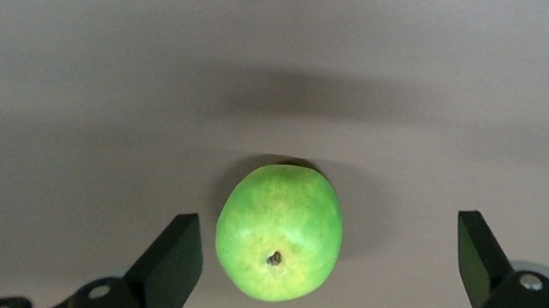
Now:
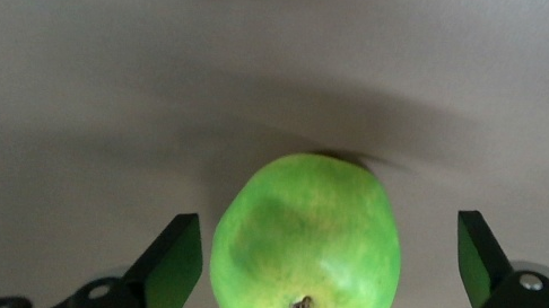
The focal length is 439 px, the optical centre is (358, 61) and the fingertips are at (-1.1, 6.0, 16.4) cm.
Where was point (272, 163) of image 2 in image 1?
[249, 174]
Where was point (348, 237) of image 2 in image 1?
[295, 211]
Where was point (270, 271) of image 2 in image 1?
[249, 238]
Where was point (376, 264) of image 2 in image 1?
[317, 225]
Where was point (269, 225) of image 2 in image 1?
[245, 211]
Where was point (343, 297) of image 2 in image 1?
[297, 247]
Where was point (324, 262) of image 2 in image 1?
[281, 227]
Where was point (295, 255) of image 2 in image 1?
[263, 226]
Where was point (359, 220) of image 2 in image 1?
[303, 199]
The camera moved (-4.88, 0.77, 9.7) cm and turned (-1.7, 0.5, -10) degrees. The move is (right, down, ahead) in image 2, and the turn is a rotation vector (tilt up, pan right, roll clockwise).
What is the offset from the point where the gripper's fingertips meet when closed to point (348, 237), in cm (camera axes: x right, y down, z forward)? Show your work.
In image 1: (295, 211)
Lens distortion: small
With the camera's turn undone = (295, 211) rotated by (1.7, -0.5, 10) degrees = (268, 183)
Disparity in x = 268 - 348 = -80 px
Pixels from centre = 268 - 358 = -90 px
Depth = (focal length * move right - pixels from centre * move ahead) / disparity = (439 * (-4.88) - (-90) * 9.7) / (-80) = (-2142.32 - (-873)) / (-80) = -1269.32 / (-80) = 15.9 cm
Right of the camera = (x - centre x) * depth / focal length = (348 - 358) * 15.9 / 439 = -0.4 cm
Down from the camera = (y - centre y) * depth / focal length = (237 - 61) * 15.9 / 439 = 6.4 cm
Offset = (right, down, depth) - fingertips = (-0.4, 6.4, 15.9) - (-1.1, 6.0, 16.4) = (0.7, 0.4, -0.5) cm
Between the fingers? yes
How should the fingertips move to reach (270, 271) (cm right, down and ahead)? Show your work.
In image 1: (249, 238)
Lens distortion: small
With the camera's turn undone = (249, 238) rotated by (1.7, -0.5, 10) degrees = (218, 202)
Disparity in y = 202 - 271 = -69 px
Pixels from centre = 202 - 61 = 141 px
Depth = (focal length * move down - pixels from centre * move ahead) / disparity = (439 * 0.77 - 141 * 9.7) / (-69) = (338.03 - 1367.7) / (-69) = -1029.67 / (-69) = 14.9 cm
Right of the camera = (x - centre x) * depth / focal length = (270 - 358) * 14.9 / 439 = -3.0 cm
Down from the camera = (y - centre y) * depth / focal length = (271 - 61) * 14.9 / 439 = 7.1 cm
Offset = (right, down, depth) - fingertips = (-3.0, 7.1, 14.9) - (-1.1, 6.0, 16.4) = (-1.9, 1.1, -1.5) cm
Between the fingers? maybe
